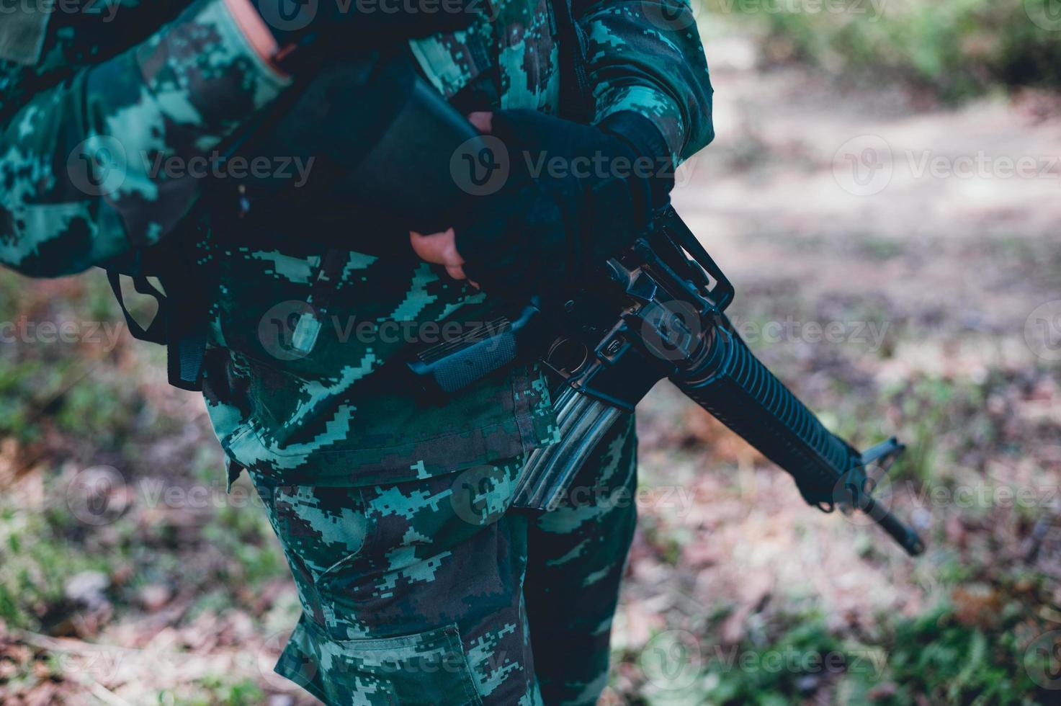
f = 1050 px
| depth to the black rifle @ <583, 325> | 118 centimetres |
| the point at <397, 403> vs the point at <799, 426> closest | the point at <397, 403> |
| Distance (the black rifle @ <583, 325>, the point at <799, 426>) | 43 centimetres |
